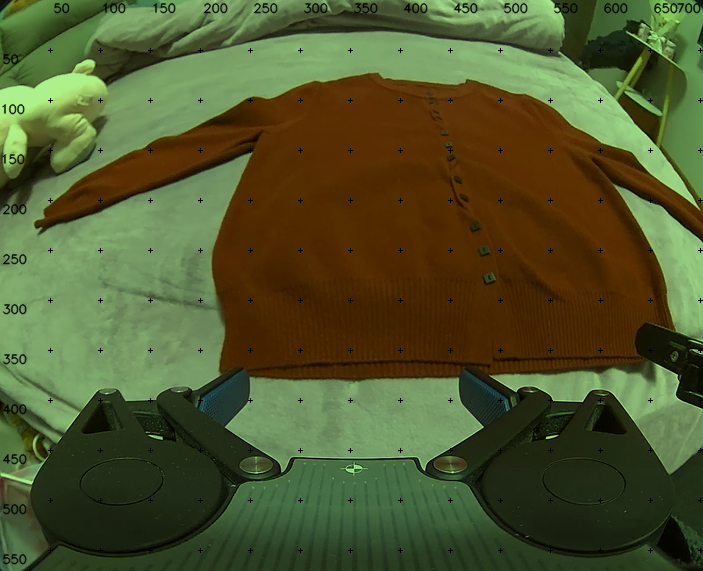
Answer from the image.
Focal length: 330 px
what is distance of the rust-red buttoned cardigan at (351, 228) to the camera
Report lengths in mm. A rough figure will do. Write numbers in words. Three hundred millimetres
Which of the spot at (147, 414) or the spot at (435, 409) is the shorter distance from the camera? The spot at (147, 414)
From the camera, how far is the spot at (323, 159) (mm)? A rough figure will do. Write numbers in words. Three hundred fifty-six millimetres
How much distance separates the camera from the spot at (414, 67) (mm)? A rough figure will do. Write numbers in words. Five hundred thirty-five millimetres
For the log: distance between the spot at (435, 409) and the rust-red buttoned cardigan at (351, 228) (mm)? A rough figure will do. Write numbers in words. One hundred seventy-four millimetres
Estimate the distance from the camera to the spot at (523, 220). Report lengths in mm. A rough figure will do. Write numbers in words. Three hundred four millimetres
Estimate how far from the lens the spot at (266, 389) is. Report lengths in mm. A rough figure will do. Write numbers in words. Two hundred thirty-three millimetres
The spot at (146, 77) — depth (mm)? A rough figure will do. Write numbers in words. Six hundred fifty-one millimetres
